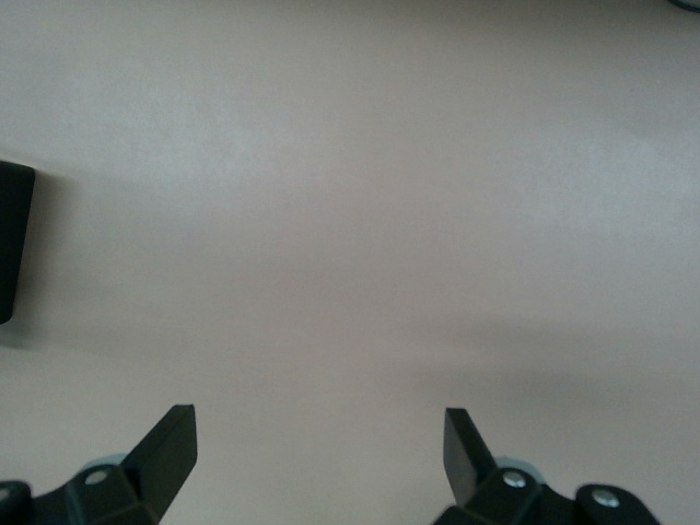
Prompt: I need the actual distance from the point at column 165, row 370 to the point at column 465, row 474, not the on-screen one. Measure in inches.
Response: 22.5

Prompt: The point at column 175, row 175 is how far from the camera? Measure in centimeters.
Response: 57.0

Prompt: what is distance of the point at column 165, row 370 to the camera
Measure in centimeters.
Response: 60.0

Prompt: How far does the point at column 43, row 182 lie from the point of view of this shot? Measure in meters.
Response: 0.574

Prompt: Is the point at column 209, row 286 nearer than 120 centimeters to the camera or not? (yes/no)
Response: Yes

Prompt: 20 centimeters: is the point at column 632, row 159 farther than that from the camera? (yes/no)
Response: Yes

